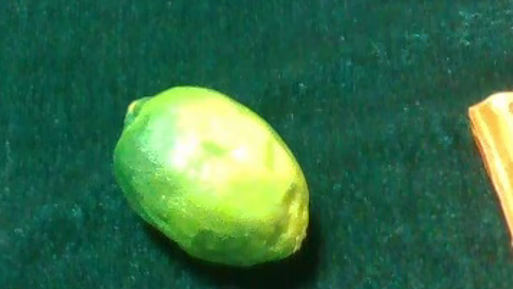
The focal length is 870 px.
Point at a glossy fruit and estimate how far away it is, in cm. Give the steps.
Location: (203, 167)
Edge pixels: (128, 111), (300, 244)
Apparent size = √((300 - 128)² + (244 - 111)²) = 217 px
Real size ≈ 8.8 cm
Depth = focal length · real size / apparent size = 870 · 8.8 / 217 = 35.3 cm
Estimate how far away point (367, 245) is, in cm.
37.7
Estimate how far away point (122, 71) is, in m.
0.424
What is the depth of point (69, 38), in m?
0.435
